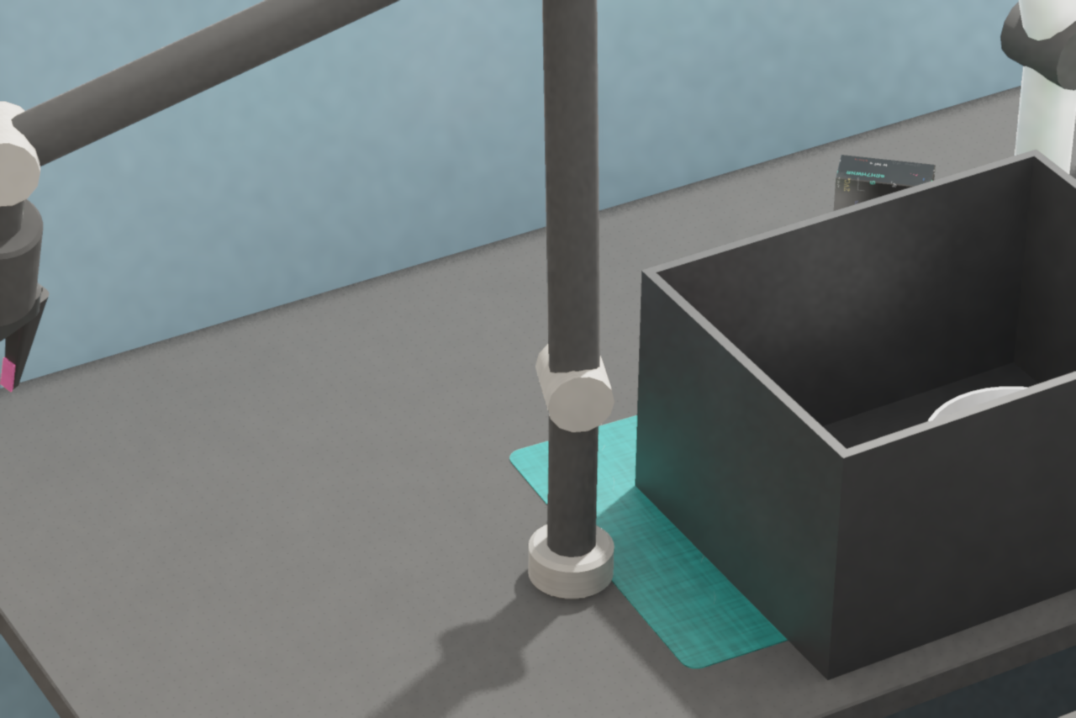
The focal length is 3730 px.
Operator: Please tell me the depth of the spot at (688, 389) as seen from the camera. No need to be exact.
Robot: Approximately 3.1 m.
Operator: Tell me how far into the scene the spot at (772, 308) sits, measured from the camera. No need to be exact.
Robot: Approximately 3.2 m.
Operator: How far does the camera sit from the spot at (50, 318)? No need to be exact.
Robot: Approximately 3.3 m.
Operator: Distance of the spot at (265, 204) from camera < 4.3 m?
Robot: Yes.
Operator: At what distance from the camera does the spot at (710, 479) appear? No need to be exact.
Robot: Approximately 3.1 m.
Operator: What's the range from the camera to the spot at (104, 637)? No need to be exact.
Robot: Approximately 3.0 m.
